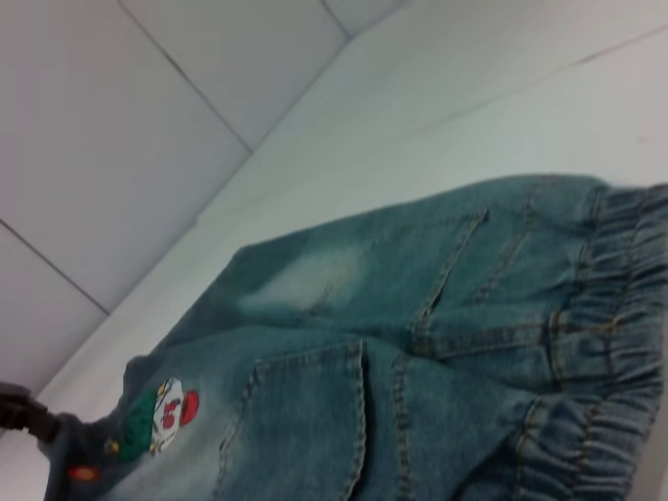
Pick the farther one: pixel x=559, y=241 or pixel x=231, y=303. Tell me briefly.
Measured from the camera, the farther of pixel x=559, y=241 and pixel x=231, y=303 is pixel x=231, y=303.
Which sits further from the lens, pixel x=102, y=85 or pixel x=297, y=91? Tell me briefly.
Of pixel x=297, y=91 and pixel x=102, y=85, the camera is farther from pixel x=297, y=91.
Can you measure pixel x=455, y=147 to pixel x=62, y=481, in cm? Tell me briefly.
A string stretched from pixel x=455, y=147 to pixel x=62, y=481 would measure 43.0 cm.
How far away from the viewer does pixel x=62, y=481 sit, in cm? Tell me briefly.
Pixel x=62, y=481 lies at roughly 52.3 cm from the camera.
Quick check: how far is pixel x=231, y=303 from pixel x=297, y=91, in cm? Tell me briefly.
The estimated distance from pixel x=297, y=91 to pixel x=231, y=303 is 70.6 cm.
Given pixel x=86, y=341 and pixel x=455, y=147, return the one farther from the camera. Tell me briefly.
Out of pixel x=86, y=341 and pixel x=455, y=147, the one further from the camera is pixel x=86, y=341.
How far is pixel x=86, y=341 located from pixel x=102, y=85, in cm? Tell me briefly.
The actual distance between pixel x=86, y=341 and pixel x=102, y=85 is close to 38.9 cm.
